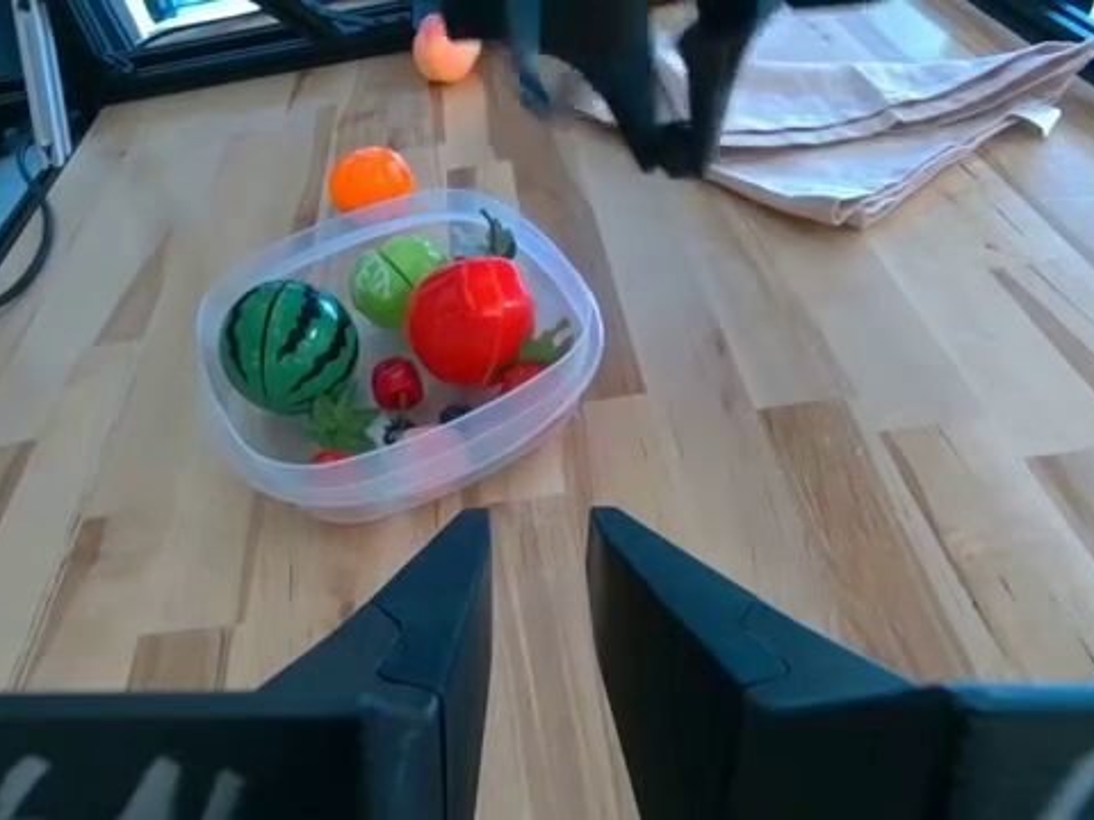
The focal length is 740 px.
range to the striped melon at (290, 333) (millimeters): 303
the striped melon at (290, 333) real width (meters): 0.06
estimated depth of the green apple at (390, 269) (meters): 0.33
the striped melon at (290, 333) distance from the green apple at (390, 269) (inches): 2
